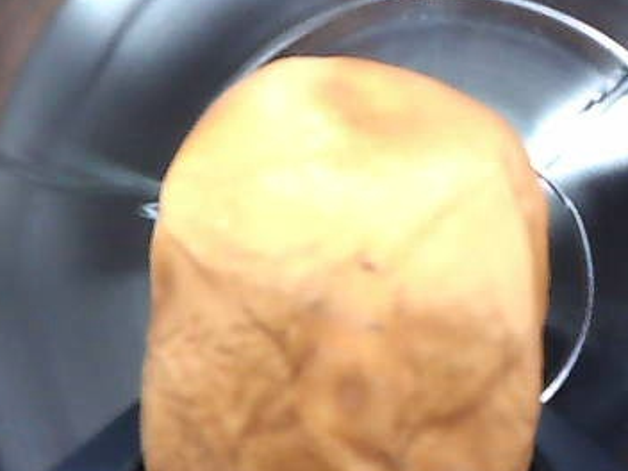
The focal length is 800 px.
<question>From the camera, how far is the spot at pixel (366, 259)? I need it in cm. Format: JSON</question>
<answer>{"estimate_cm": 7.5}</answer>
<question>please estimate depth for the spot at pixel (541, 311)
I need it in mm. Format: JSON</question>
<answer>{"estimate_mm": 87}</answer>
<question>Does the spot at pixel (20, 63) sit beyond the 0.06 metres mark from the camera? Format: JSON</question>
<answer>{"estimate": true}</answer>
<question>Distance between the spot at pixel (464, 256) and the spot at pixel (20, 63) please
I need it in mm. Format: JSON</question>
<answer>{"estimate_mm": 85}</answer>
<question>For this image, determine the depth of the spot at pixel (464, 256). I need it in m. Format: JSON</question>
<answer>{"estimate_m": 0.078}</answer>
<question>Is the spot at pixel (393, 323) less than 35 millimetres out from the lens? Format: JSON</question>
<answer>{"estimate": false}</answer>
